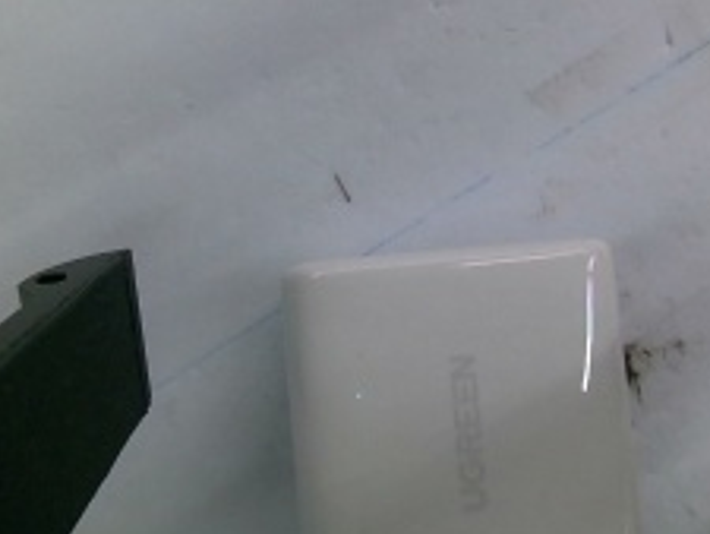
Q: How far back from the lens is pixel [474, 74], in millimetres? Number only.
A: 119
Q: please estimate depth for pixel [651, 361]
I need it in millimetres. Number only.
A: 114
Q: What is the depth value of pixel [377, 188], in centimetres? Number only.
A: 11.8
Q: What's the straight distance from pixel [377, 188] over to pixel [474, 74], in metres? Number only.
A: 0.026
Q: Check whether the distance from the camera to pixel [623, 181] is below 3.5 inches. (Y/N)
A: N
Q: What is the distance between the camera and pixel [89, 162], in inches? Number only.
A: 4.7
